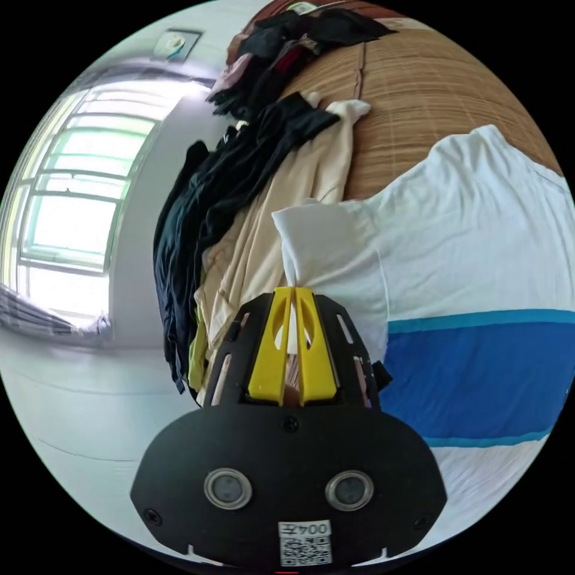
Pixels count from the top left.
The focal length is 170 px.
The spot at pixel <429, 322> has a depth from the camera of 13.4 cm.
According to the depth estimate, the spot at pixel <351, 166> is 21.4 cm from the camera.
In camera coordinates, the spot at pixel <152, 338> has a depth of 154.8 cm.
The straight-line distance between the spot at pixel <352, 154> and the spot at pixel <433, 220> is 18.0 cm.
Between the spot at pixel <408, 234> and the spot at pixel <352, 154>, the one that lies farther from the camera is the spot at pixel <352, 154>.
